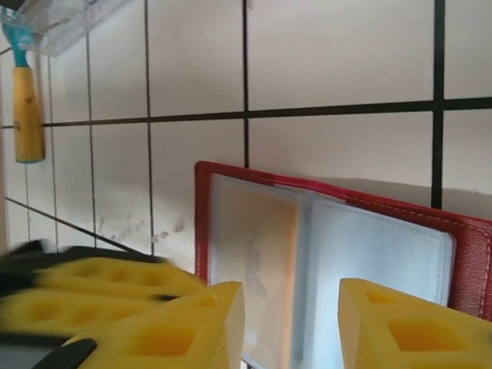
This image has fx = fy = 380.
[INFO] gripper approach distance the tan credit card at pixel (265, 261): 0.073 metres
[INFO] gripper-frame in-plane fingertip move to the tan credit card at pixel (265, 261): 0.011 metres to the left, 0.053 metres down
